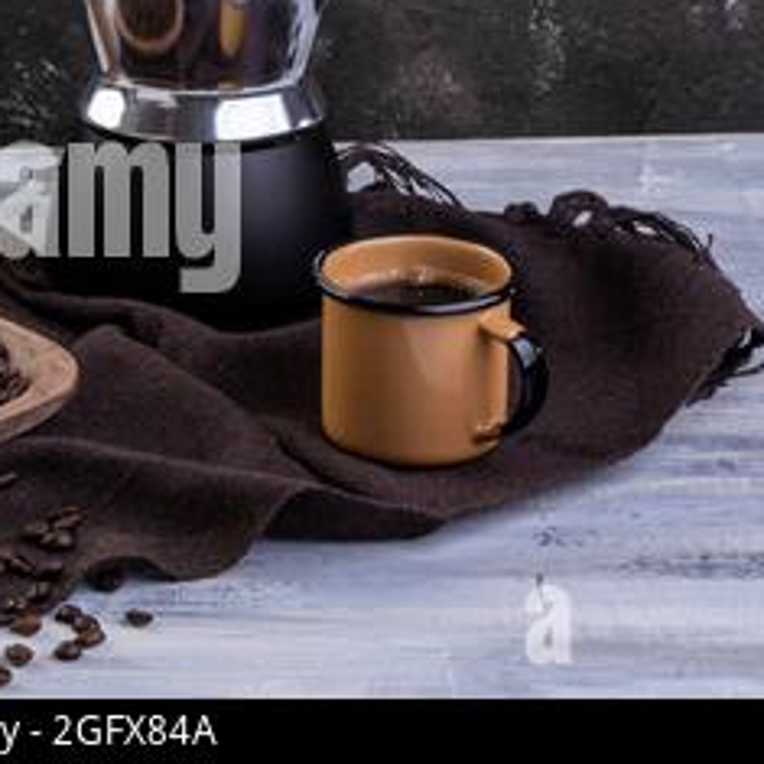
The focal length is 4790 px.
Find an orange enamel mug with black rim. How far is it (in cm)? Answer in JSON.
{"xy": [424, 352], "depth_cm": 170.6}
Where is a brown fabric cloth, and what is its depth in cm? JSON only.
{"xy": [112, 453], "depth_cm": 169.6}
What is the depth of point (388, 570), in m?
1.66
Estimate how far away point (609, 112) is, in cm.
213.7
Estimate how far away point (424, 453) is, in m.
1.72
